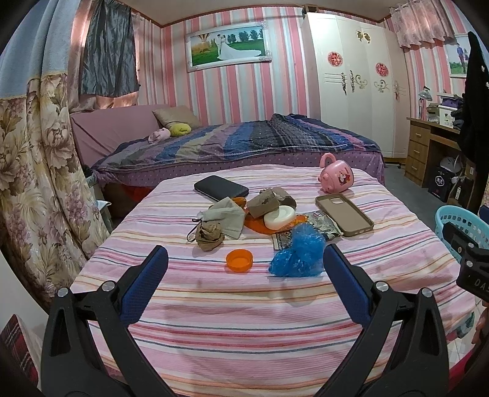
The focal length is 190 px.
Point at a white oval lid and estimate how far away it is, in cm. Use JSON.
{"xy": [280, 217], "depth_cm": 33.8}
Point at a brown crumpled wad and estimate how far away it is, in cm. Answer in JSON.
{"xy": [209, 234], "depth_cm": 30.2}
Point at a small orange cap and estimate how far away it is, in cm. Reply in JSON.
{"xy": [239, 259], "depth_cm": 27.5}
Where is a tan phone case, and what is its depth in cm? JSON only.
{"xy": [344, 214], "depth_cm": 35.4}
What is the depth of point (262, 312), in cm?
19.3
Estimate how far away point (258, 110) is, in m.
2.748
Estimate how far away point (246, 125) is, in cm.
203.4
